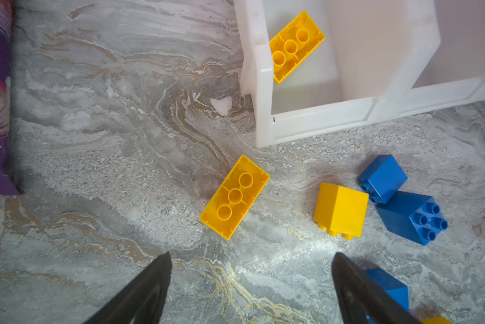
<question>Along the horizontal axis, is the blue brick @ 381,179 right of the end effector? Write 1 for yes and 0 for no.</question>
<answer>1</answer>
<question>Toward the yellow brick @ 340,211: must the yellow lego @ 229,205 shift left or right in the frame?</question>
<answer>right</answer>
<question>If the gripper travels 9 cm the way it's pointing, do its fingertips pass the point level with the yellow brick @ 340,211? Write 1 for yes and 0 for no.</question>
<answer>1</answer>
